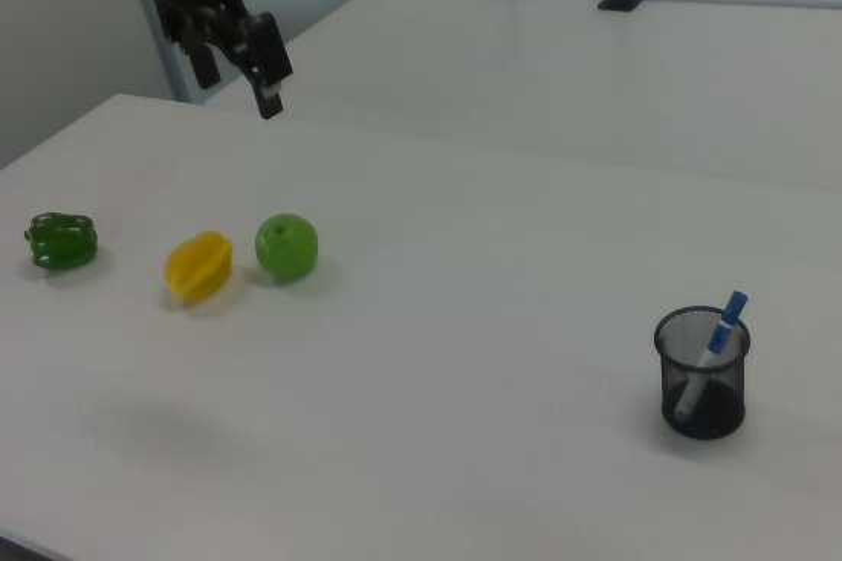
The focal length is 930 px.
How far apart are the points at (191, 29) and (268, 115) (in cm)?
10.0
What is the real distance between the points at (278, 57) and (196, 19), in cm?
8.4
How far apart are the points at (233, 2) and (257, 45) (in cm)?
4.3
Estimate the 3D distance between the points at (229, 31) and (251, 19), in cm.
2.8
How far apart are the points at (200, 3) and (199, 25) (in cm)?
5.5
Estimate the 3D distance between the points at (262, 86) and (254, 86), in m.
0.007
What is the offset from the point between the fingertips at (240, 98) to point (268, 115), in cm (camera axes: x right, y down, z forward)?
3.4, 1.9, -3.2
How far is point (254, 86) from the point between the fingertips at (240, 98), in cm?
6.0
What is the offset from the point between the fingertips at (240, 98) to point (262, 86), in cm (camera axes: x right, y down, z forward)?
3.4, -0.5, -5.4
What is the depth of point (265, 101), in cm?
83.9
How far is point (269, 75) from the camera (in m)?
0.802
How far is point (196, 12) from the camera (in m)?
0.820
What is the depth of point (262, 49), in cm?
78.9
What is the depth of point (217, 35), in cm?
80.5
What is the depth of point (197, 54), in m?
0.879
